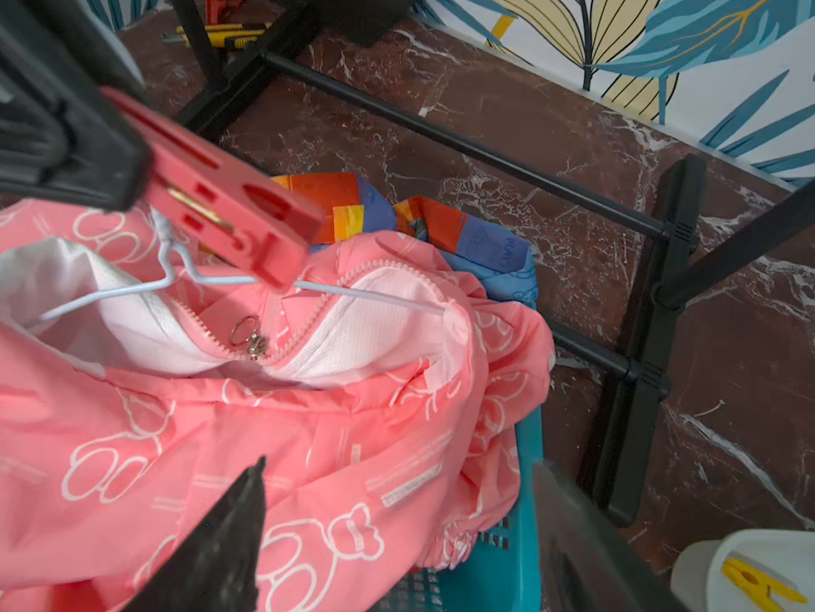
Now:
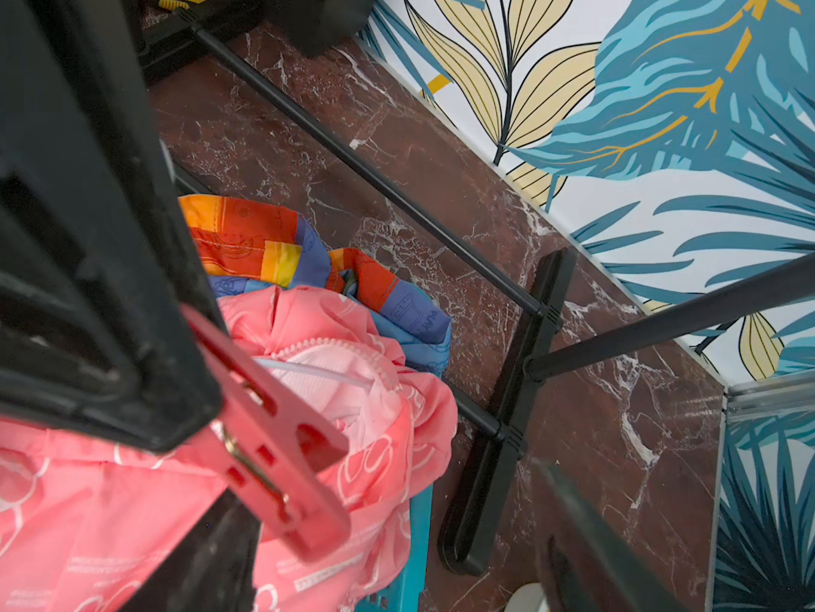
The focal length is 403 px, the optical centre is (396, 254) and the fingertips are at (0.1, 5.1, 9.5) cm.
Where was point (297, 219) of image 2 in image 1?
[357, 180]
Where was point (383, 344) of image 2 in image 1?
[456, 277]
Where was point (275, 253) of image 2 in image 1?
[344, 217]
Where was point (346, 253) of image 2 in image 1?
[411, 203]
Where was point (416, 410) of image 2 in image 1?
[502, 337]
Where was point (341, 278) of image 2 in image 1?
[410, 228]
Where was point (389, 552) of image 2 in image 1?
[492, 483]
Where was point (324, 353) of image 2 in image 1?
[387, 280]
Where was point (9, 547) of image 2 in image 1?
[152, 466]
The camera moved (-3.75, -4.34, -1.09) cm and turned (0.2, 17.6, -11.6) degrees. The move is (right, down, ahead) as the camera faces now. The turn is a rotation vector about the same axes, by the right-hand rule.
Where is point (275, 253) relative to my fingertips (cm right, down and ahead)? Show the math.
Match in image 1: (344, 217)
Lens distortion: small
Corrected for the turn = (344, 217) rotated by (-0.2, -17.6, 11.6) degrees = (219, 191)
Shift in y = 191 - 253 = -62 px
Pixels from centre = 191 - 254 = -63 px
Depth = (focal length * move down - pixels from centre * move ahead) / shift = (403 * (-4.34) - (-63) * (-1.09)) / (-62) = (-1749.02 - 68.67) / (-62) = -1817.69 / (-62) = 29.3 cm
Right of the camera = (x - centre x) * depth / focal length = (275 - 396) * 29.3 / 403 = -8.8 cm
Down from the camera = (y - centre y) * depth / focal length = (253 - 254) * 29.3 / 403 = -0.1 cm
Offset = (right, down, depth) - fingertips = (-8.8, -0.1, 29.3) - (0.1, 5.1, 9.5) = (-8.9, -5.2, 19.8) cm
Between the fingers? no
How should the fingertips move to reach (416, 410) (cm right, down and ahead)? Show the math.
Match in image 1: (502, 337)
Lens distortion: small, but non-square pixels can throw off triangulation
Depth by eye ≈ 27.3 cm
Right of the camera ≈ 1.3 cm
Down from the camera ≈ 9.8 cm
Offset = (right, down, depth) - fingertips = (1.3, 9.8, 27.3) - (0.1, 5.1, 9.5) = (1.2, 4.7, 17.8) cm
Between the fingers? no
